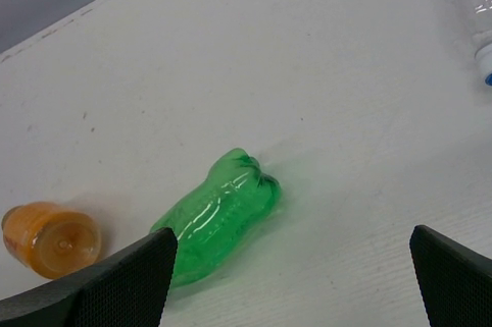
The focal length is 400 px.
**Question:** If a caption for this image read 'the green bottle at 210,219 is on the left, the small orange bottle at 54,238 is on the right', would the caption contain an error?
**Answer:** yes

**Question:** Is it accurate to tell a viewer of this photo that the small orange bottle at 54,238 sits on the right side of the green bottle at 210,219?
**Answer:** no

